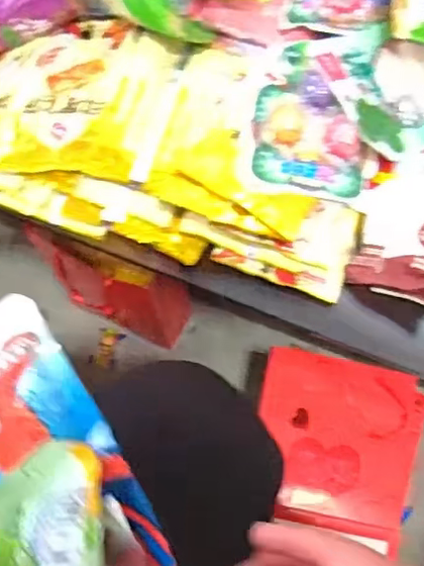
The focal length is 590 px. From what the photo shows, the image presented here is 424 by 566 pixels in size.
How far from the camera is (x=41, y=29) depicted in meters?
0.546

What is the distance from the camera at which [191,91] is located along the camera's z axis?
50.4 cm

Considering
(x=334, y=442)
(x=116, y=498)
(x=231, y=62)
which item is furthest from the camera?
(x=334, y=442)

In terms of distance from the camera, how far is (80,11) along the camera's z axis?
542 mm

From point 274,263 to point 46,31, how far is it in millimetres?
292

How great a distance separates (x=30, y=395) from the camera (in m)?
0.308

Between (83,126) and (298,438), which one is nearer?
(83,126)

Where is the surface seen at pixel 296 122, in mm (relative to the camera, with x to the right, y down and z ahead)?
(68, -127, 481)

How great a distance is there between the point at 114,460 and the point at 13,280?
80.0cm

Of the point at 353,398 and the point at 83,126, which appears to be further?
the point at 353,398

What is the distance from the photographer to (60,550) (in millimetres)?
261

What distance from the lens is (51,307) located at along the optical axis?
1031 mm

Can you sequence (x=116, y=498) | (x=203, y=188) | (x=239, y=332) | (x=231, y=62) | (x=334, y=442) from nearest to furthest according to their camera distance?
(x=116, y=498)
(x=203, y=188)
(x=231, y=62)
(x=334, y=442)
(x=239, y=332)

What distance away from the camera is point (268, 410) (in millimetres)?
725

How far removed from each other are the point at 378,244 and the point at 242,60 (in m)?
0.202

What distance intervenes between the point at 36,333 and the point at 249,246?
21.5 cm

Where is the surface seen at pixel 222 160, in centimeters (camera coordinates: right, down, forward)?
(0.9, -9.6, 47.8)

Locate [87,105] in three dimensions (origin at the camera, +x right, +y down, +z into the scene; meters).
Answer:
(-0.104, -0.148, 0.515)

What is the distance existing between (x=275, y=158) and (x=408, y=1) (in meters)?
0.165

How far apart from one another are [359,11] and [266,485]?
1.372ft

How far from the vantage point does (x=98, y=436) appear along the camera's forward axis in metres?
0.294

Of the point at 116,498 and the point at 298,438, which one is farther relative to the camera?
the point at 298,438

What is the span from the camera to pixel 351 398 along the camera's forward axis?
0.734 meters
